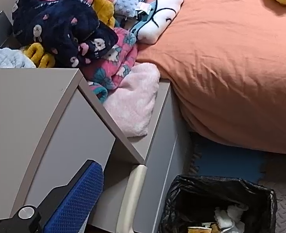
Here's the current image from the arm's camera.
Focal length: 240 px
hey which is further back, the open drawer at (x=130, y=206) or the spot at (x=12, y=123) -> The open drawer at (x=130, y=206).
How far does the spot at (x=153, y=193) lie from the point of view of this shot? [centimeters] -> 67.6 centimeters.
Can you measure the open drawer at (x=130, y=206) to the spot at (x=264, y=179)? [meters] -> 0.598 meters.
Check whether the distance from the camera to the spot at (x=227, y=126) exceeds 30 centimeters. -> Yes.
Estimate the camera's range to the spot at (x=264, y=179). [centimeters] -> 85.3 centimeters.
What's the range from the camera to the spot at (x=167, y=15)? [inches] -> 30.8 inches.
